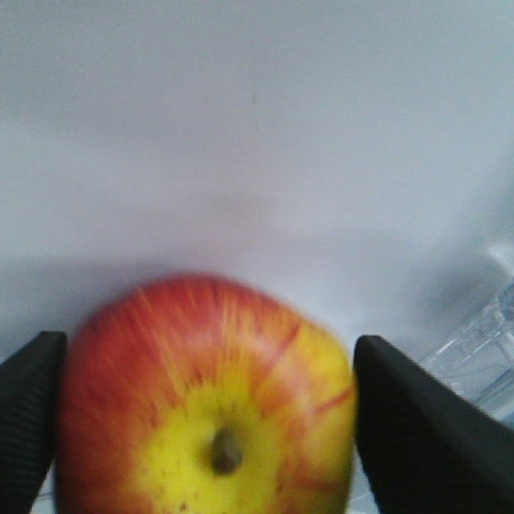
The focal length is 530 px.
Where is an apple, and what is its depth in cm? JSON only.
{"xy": [207, 398], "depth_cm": 9.8}
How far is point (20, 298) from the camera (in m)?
0.147
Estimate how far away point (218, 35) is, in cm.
10.5
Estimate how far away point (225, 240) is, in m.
0.150
